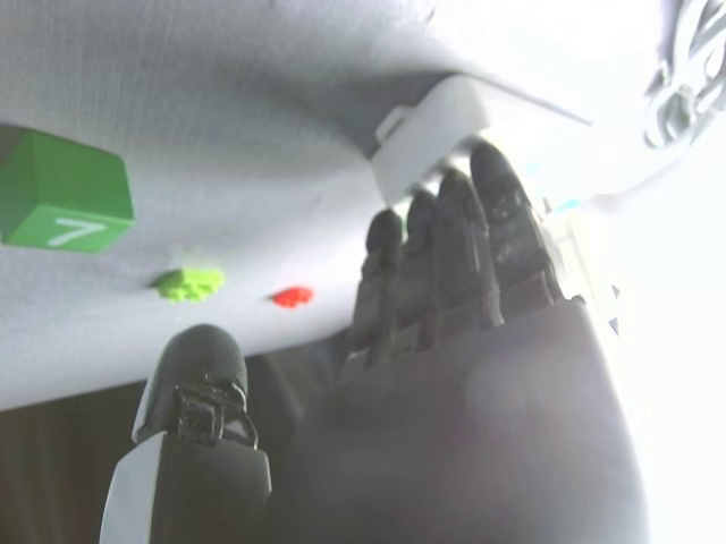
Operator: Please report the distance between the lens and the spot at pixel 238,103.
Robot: 0.14 m
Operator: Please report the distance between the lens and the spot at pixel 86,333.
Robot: 0.32 m
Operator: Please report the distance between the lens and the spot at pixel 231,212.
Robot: 0.21 m
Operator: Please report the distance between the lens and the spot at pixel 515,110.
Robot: 0.21 m
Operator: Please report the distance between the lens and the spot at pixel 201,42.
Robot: 0.11 m
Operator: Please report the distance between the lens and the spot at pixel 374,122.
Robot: 0.18 m
